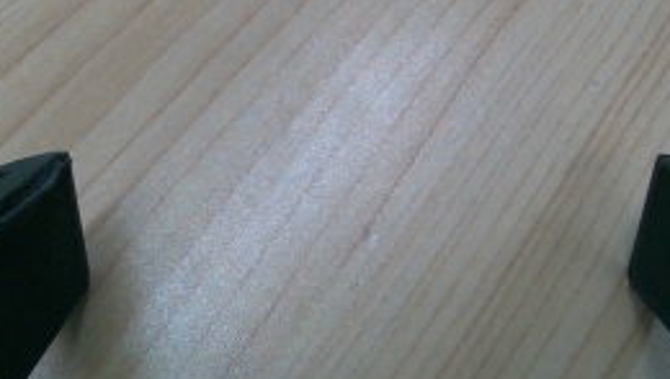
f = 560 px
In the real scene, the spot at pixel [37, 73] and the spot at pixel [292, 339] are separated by 0.074 metres, point to point.
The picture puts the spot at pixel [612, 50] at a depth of 0.119 metres.
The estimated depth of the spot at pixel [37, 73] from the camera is 0.112 metres.
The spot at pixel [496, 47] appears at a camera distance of 0.118 metres.
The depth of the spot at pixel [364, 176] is 0.106 metres.
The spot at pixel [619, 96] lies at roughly 0.115 metres from the camera.
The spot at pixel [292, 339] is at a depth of 0.095 metres.
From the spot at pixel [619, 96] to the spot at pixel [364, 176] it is 0.056 metres.
